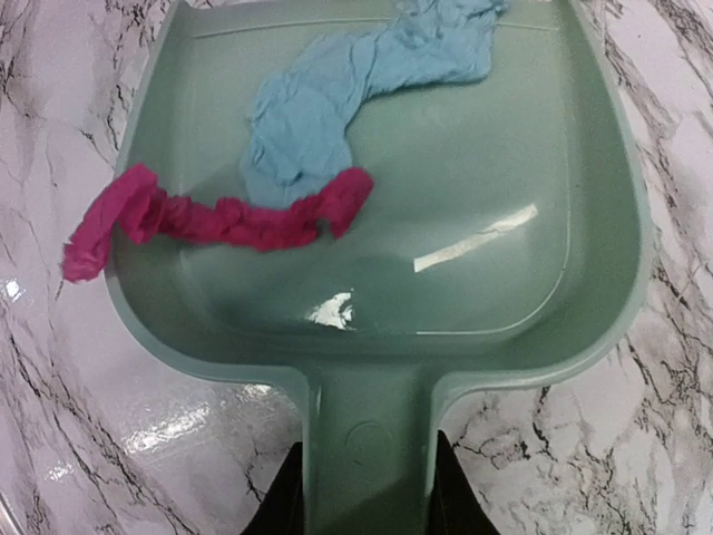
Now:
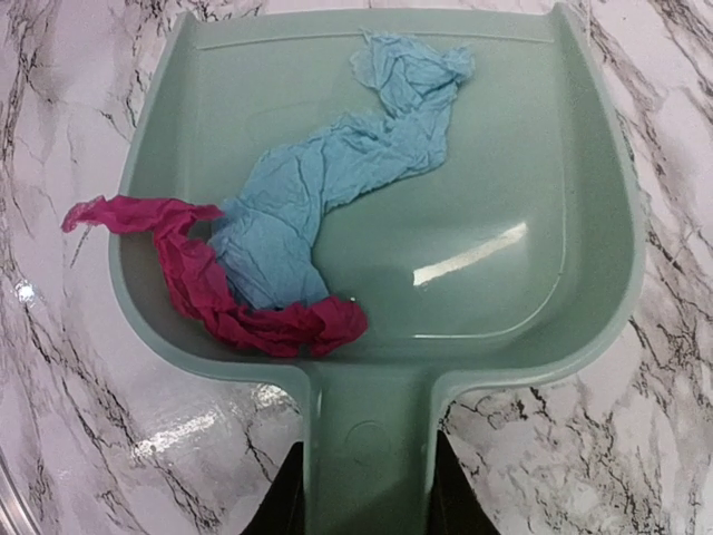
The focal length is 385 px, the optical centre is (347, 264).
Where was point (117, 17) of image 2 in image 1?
[97, 24]
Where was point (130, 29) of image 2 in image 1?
[111, 38]
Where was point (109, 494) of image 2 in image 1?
[109, 527]
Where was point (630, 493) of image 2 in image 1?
[626, 520]
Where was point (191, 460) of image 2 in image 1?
[191, 499]
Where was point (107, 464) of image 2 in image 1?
[105, 499]
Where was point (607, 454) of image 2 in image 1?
[606, 486]
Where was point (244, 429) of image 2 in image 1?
[245, 471]
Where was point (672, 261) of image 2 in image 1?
[679, 297]
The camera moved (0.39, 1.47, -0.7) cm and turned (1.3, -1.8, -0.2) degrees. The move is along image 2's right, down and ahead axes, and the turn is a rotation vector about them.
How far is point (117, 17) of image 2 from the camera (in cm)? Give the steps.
Same point in image 1: (97, 24)
Lens distortion: too large to triangulate
Depth ≈ 13.9 cm
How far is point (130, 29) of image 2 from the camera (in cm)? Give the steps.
Same point in image 1: (111, 38)
Lens distortion: too large to triangulate
Depth ≈ 13.7 cm
